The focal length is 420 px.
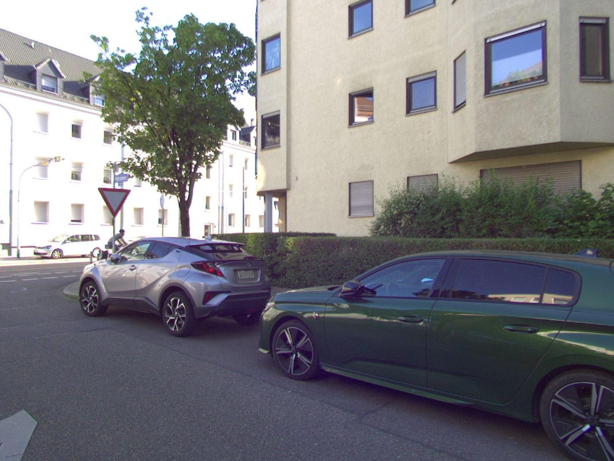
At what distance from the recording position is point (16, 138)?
26.5 metres

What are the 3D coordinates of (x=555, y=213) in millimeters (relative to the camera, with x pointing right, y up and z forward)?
(4479, 311, 7926)

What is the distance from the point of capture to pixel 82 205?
30.4 m

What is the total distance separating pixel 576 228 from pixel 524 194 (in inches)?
46.9

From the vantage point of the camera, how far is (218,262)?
6.28 meters

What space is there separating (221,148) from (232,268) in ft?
43.7

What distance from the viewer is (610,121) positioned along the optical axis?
8.73 metres

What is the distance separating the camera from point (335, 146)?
43.8 ft

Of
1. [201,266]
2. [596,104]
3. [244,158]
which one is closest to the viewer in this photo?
[201,266]

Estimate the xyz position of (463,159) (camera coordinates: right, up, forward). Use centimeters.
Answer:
(383, 170, 1060)

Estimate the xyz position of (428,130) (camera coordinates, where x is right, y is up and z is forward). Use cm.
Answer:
(324, 261, 1145)

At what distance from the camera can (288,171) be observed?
14.5m

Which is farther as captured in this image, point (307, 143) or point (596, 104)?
point (307, 143)

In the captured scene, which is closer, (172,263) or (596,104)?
(172,263)

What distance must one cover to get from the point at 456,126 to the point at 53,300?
34.8 ft

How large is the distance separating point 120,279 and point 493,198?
733 centimetres

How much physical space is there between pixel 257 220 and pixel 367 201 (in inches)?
1409

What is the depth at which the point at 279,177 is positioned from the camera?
14590 millimetres

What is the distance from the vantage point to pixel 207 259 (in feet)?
20.8

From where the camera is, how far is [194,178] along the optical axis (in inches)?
686

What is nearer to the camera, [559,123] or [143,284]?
[143,284]

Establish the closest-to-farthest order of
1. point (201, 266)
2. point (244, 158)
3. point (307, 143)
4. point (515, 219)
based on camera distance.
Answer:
point (201, 266), point (515, 219), point (307, 143), point (244, 158)

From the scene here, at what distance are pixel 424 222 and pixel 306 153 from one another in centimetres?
574
